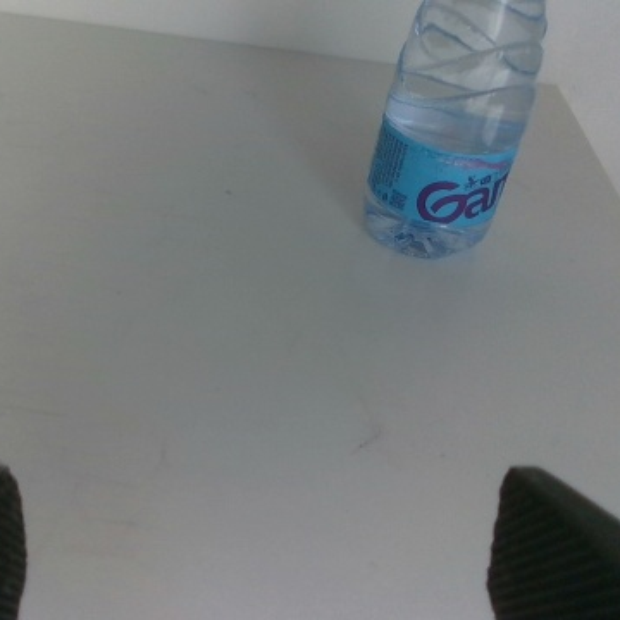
How far to the side of the end effector does the bottle near (x=460, y=95) lie?
(A) left by 9.9 cm
(B) right by 9.9 cm

(B)

vertical offset, wrist-cam image, gripper line to the bottle near (x=460, y=95)
(A) down by 3.9 cm
(B) up by 3.9 cm

(B)

At what distance from the camera does the bottle near (x=460, y=95) appear?
(A) 34.8 cm
(B) 14.4 cm
(C) 9.3 cm
(D) 22.4 cm

(A)

